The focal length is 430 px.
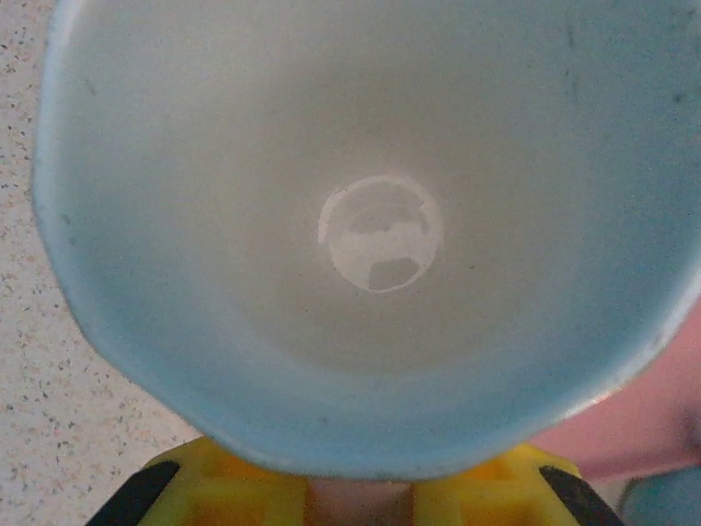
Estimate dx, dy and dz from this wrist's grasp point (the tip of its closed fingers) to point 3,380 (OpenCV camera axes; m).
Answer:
(-0.174, 0.025, 0.117)

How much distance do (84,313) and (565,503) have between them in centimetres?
6.4

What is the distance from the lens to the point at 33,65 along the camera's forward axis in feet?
0.707

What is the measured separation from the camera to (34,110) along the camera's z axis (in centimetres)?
21.4

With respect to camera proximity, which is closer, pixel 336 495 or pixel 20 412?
pixel 336 495

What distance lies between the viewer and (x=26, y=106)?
214 millimetres

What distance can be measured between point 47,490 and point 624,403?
31.1 centimetres

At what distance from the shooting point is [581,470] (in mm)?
237

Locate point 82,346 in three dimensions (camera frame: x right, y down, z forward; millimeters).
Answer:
(-136, 43, 214)

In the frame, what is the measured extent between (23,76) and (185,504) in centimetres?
25.1

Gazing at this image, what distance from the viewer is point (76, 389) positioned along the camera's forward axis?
213 mm

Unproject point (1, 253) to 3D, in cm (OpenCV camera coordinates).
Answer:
(-17.5, -0.4, 21.1)

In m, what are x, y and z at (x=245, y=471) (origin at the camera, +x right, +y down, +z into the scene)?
(-0.015, 0.031, 0.062)

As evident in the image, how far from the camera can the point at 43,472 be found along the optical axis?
211mm

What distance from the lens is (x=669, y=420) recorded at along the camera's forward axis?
0.243 m

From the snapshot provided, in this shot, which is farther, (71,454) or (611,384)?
(71,454)

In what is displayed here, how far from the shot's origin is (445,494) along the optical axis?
0.184ft

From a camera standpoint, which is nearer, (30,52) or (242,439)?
(242,439)

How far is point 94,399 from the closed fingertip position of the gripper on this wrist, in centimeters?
18.2

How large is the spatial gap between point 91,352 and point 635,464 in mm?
304

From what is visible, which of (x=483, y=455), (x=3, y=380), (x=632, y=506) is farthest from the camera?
(x=632, y=506)

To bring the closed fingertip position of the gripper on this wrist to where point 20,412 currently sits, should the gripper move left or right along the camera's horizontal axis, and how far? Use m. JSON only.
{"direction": "left", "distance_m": 0.166}

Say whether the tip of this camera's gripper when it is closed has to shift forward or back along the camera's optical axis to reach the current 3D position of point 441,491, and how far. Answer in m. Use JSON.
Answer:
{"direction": "back", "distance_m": 0.036}

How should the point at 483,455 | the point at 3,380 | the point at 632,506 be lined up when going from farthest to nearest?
the point at 632,506 → the point at 3,380 → the point at 483,455

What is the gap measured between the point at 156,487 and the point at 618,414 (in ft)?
0.858

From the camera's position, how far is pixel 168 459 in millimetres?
63
